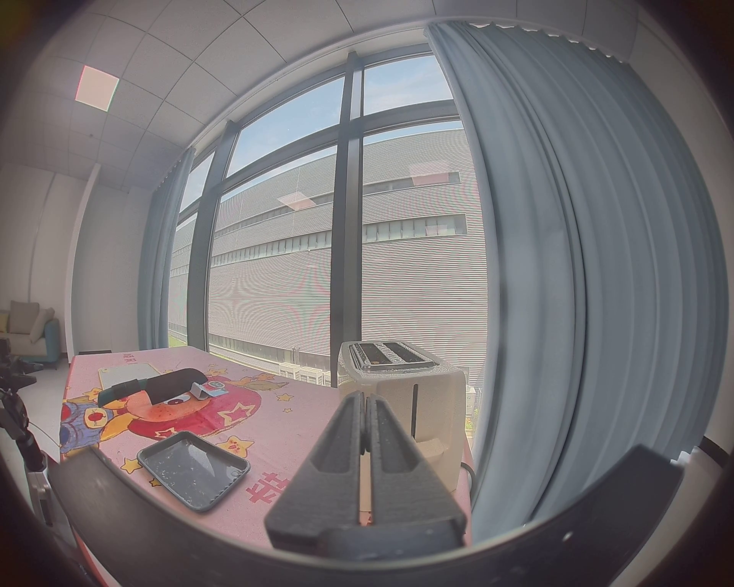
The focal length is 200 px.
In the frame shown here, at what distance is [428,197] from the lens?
0.810 metres

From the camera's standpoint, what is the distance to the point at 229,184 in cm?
136.3

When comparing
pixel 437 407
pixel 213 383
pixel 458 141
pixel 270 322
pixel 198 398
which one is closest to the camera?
pixel 437 407

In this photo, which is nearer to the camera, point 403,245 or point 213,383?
point 213,383

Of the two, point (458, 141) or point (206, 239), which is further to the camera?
point (206, 239)

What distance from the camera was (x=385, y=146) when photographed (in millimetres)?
914

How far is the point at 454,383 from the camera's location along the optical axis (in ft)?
0.575

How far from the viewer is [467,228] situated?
740 millimetres

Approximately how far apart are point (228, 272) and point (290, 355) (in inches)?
33.73

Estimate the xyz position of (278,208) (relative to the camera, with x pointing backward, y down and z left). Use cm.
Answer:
(-114.2, -53.6, 56.4)

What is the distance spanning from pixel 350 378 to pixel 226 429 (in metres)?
0.290

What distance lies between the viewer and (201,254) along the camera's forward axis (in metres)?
1.359

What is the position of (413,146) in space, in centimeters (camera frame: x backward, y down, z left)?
(-85.6, -74.1, -23.7)

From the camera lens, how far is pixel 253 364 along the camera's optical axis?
115.3cm

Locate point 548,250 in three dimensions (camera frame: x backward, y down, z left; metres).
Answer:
(-0.402, -0.109, -0.476)

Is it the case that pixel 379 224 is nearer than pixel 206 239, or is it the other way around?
pixel 379 224

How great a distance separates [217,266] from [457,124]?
1.915 meters

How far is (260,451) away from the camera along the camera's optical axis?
0.227 metres

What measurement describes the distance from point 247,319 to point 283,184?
92.2 cm

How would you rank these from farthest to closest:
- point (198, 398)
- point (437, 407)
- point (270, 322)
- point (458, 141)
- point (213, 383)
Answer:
point (270, 322) → point (458, 141) → point (213, 383) → point (198, 398) → point (437, 407)

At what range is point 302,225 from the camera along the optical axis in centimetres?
104.5

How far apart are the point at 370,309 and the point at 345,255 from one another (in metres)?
0.262

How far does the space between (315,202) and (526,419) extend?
1274 mm
